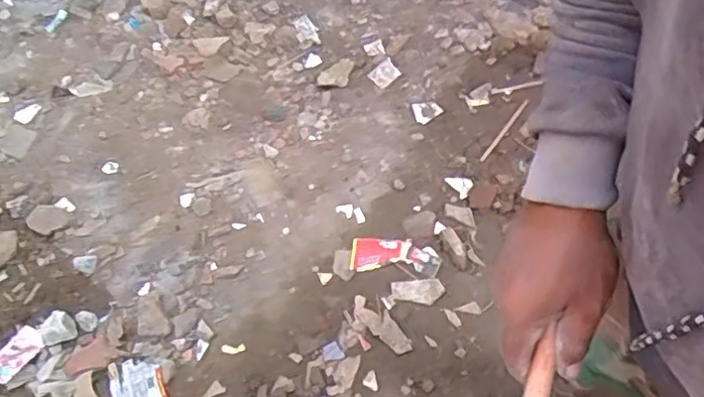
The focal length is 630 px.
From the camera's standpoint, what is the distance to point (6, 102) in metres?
1.859

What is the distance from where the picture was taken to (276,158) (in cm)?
169.2

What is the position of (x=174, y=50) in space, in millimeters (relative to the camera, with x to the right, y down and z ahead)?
(-555, -463, 1954)

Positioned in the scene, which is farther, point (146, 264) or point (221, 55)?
point (221, 55)

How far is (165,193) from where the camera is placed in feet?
5.471

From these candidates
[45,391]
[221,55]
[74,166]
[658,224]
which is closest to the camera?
[658,224]

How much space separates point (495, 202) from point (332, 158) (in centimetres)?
44.4

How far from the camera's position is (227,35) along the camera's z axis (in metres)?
1.962

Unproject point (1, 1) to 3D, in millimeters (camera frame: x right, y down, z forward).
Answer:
(-1173, -659, 2096)

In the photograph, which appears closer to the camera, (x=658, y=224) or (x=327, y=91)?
(x=658, y=224)

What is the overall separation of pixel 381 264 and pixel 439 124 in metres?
0.464

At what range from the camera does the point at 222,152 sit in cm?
172.4

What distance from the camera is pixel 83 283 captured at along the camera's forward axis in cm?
152.2

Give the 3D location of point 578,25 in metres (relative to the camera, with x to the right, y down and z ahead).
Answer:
(0.157, -0.120, 0.433)

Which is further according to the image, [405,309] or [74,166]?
[74,166]

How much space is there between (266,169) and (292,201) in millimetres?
132

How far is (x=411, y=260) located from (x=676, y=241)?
1.181 meters

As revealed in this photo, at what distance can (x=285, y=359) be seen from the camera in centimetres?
138.5

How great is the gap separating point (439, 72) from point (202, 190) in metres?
0.748

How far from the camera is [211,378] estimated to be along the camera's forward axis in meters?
1.364

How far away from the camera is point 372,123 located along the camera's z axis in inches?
68.14

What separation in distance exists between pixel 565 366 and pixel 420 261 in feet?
3.303

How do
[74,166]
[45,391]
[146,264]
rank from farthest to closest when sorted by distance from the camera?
[74,166] > [146,264] > [45,391]
